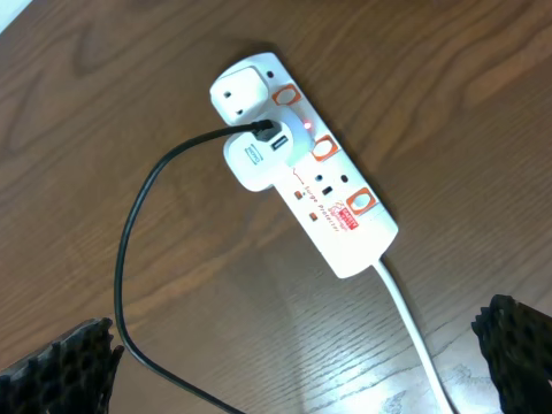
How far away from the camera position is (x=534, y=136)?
295 millimetres

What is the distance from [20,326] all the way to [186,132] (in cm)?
30.4

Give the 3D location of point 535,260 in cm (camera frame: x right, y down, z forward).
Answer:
(21.4, 4.4, 30.1)

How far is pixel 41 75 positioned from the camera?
401 mm

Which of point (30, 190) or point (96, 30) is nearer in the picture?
point (96, 30)

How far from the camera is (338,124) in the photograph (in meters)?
0.330

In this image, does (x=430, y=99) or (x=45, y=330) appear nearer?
(x=430, y=99)

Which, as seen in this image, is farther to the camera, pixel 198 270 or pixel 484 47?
pixel 198 270

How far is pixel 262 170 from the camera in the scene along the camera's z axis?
11.46 inches

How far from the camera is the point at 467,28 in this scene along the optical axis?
301 mm

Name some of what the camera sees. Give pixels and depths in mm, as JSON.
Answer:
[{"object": "socket", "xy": [320, 178], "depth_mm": 311}]

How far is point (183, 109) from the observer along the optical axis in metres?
0.364

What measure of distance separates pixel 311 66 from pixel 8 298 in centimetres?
42.5

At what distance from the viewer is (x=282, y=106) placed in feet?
0.969

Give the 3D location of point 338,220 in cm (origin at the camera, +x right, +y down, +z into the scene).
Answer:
(5.3, 1.1, 31.2)

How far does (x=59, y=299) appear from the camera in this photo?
16.43 inches

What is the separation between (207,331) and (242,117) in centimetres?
21.3

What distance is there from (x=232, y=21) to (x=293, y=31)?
0.194 feet
